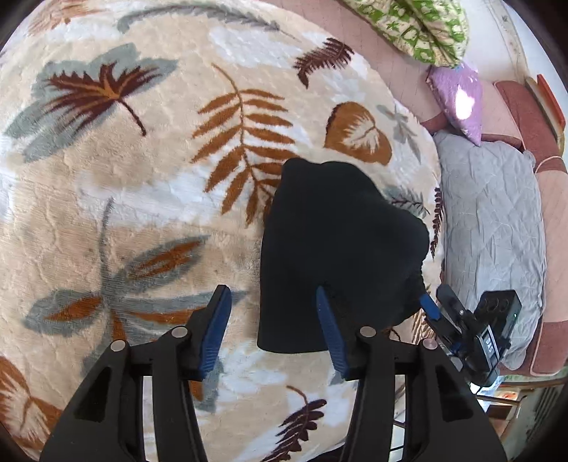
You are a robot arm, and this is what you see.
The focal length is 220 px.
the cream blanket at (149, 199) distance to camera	12.7 cm
